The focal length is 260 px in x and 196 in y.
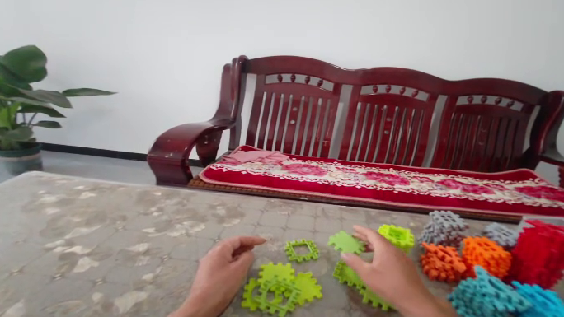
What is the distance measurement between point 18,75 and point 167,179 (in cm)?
123.8

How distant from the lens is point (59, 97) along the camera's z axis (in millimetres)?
1331

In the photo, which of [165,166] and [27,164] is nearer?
[165,166]

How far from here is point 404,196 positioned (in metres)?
0.907

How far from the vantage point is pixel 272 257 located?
45.4cm

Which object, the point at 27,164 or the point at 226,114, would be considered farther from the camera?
the point at 27,164

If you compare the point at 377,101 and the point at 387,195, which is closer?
the point at 387,195

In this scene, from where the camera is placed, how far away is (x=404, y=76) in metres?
1.224

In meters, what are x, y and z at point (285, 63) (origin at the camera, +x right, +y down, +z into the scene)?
(0.018, -0.621, 1.242)

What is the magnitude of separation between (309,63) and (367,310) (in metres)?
1.239

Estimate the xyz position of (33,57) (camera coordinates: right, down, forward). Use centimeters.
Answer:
(-116.2, -63.9, 133.9)

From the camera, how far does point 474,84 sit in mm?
1190

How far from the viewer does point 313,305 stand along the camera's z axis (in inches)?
14.62

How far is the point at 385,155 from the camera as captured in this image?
1341 millimetres

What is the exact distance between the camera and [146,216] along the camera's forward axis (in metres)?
0.556

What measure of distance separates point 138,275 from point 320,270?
26.5cm

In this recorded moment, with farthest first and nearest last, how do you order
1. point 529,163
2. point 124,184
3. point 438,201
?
point 529,163 → point 438,201 → point 124,184

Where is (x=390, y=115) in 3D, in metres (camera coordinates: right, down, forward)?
(0.565, -0.303, 1.281)

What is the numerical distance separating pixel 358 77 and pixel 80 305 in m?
1.324

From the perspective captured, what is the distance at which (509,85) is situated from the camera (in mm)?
1183

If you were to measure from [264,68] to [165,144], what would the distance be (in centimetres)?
71.2

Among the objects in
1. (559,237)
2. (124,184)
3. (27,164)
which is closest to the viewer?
(559,237)

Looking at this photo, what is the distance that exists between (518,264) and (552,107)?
132.8 cm
